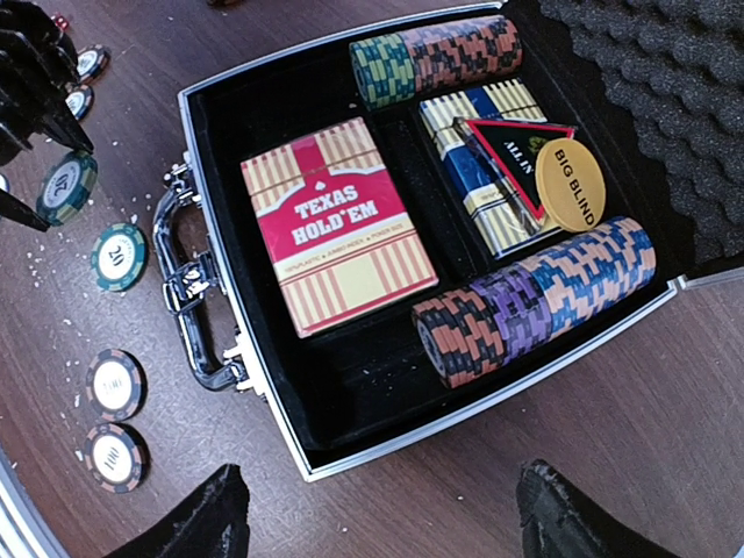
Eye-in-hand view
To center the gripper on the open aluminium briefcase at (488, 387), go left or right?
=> Right for the open aluminium briefcase at (488, 387).
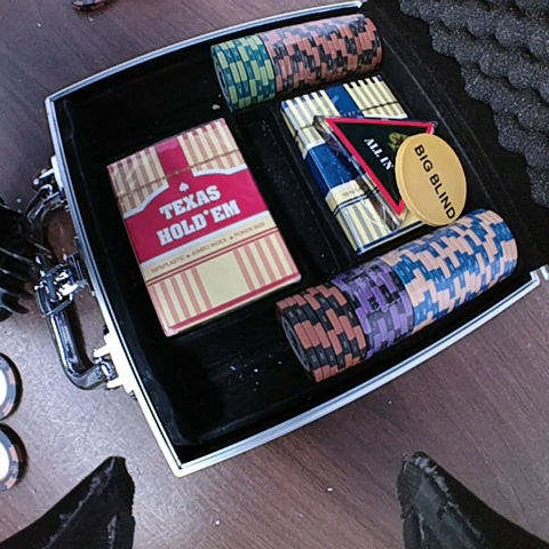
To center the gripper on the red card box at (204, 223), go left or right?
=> Left for the red card box at (204, 223).
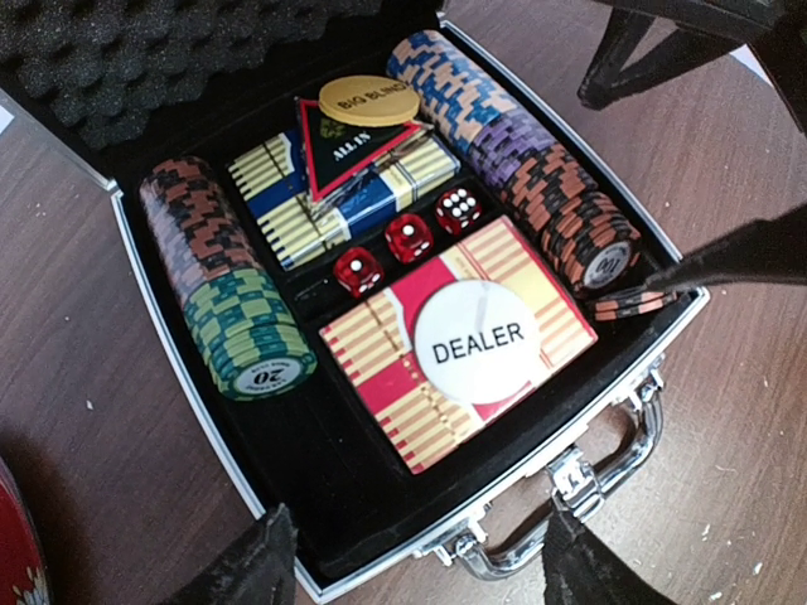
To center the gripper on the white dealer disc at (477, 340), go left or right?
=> Right for the white dealer disc at (477, 340).
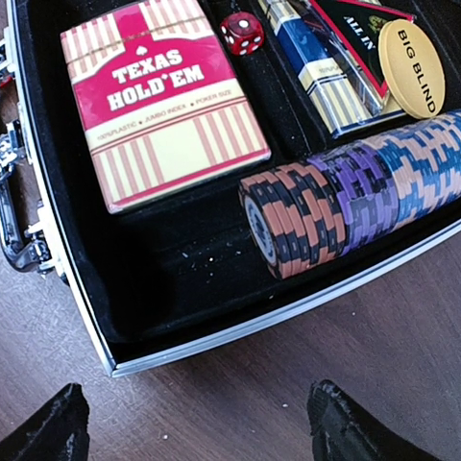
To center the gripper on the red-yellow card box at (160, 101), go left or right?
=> Left for the red-yellow card box at (160, 101).
